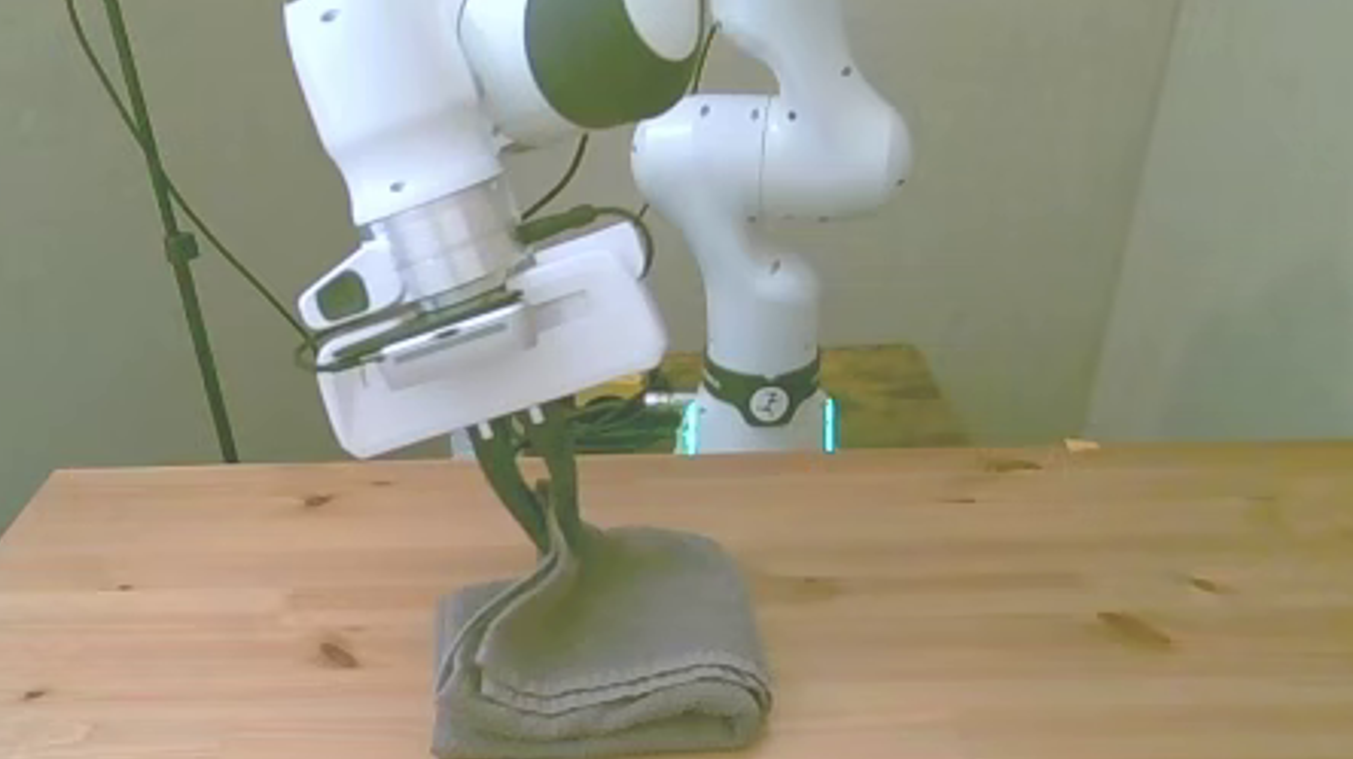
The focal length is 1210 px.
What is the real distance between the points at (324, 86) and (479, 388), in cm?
17.8
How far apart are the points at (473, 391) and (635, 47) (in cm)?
20.4
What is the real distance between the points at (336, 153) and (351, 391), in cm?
13.3
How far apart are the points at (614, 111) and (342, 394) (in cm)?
22.0
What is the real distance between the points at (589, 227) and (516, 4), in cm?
11.8
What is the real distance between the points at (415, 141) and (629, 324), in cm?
14.8
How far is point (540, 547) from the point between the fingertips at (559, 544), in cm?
1.5
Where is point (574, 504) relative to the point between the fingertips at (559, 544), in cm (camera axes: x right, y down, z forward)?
1.0, -2.4, -1.8
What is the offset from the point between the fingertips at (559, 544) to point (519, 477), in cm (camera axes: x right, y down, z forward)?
-2.4, -4.0, -1.5
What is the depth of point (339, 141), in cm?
62.6
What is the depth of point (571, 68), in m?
0.604
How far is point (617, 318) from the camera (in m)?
0.667
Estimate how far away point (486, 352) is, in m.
0.682
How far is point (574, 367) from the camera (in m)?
0.680
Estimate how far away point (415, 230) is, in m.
0.633
